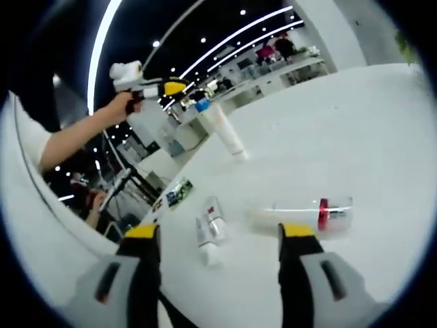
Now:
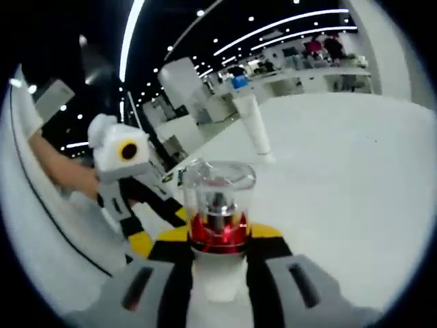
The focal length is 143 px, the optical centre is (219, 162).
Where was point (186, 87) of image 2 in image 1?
[154, 122]
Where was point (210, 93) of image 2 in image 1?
[177, 124]
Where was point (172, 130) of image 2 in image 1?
[149, 166]
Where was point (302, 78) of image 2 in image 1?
[260, 85]
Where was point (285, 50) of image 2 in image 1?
[240, 63]
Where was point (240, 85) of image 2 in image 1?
[203, 108]
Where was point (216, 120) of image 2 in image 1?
[188, 148]
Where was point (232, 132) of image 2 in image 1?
[207, 148]
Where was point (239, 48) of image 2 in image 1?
[196, 73]
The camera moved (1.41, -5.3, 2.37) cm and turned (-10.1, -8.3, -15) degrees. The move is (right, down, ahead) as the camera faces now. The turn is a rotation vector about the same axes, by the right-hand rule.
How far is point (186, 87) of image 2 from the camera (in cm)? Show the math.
Same point in image 1: (154, 122)
Lens distortion: too large to triangulate
Depth by eye ≈ 415.0 cm
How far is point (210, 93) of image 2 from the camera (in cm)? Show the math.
Same point in image 1: (177, 124)
Lens distortion: too large to triangulate
Depth by eye ≈ 380.6 cm
